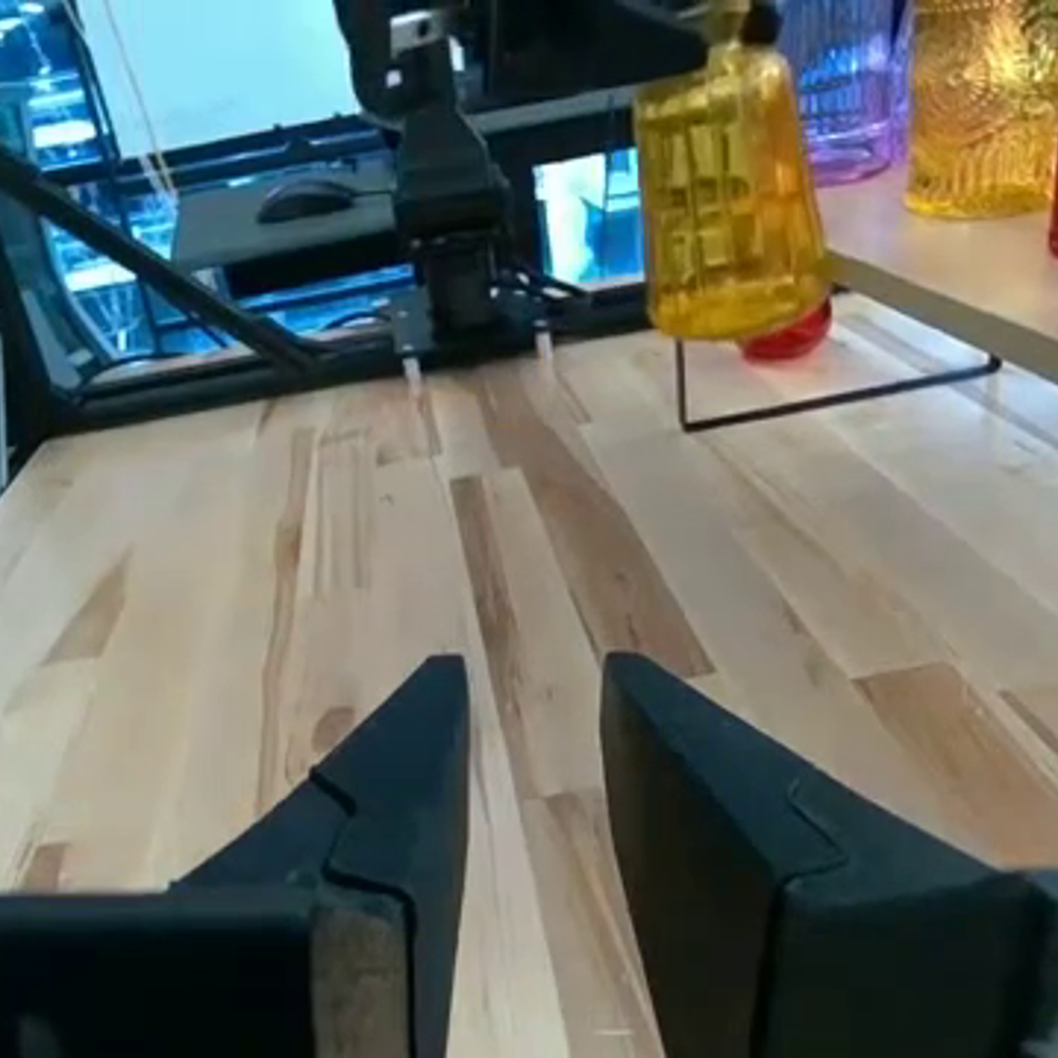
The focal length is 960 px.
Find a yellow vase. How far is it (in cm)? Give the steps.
Pixel: (730, 201)
Edges: (642, 179), (806, 162)
Size in the image = sqrt((806 - 642)^2 + (179 - 162)^2) = 165 px
Physical size ≈ 5.6 cm
Distance = focal length * physical size / size in the image = 960 * 5.6 / 165 = 32.6 cm
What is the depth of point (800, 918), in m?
0.058
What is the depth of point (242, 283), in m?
1.095
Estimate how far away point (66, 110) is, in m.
3.092
